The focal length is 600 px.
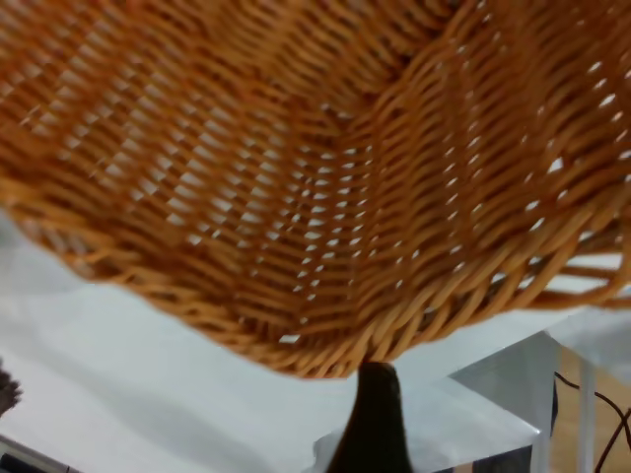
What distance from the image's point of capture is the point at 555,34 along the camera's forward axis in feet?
0.507

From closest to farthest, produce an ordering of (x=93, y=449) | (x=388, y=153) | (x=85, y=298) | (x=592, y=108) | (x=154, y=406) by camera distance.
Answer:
(x=592, y=108)
(x=388, y=153)
(x=85, y=298)
(x=154, y=406)
(x=93, y=449)

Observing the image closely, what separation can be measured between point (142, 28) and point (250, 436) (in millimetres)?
377

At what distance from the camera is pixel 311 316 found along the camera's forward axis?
0.668 feet

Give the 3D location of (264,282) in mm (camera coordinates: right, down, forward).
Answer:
(-16, 15, 215)

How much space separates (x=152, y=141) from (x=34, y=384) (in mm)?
448

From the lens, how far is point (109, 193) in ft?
0.692

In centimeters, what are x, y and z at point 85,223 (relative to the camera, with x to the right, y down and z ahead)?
(-7.5, -0.6, 20.1)

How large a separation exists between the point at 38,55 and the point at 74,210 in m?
0.059

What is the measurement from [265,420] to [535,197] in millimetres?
382

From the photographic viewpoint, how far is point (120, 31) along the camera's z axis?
22.4 centimetres

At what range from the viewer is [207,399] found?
0.483m

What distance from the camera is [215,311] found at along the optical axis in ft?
0.672

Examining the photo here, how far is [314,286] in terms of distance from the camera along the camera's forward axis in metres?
0.210

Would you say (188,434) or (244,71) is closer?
(244,71)

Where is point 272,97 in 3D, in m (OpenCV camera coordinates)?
(-0.015, -0.057, 0.237)

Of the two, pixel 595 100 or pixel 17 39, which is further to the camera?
pixel 17 39

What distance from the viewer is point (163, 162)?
0.220 metres

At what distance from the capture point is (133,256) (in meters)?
0.203

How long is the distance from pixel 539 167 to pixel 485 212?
0.056 ft

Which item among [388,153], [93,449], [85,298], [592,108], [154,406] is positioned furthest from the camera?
[93,449]

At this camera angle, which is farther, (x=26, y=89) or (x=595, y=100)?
(x=26, y=89)

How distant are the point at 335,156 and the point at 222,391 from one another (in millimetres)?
289
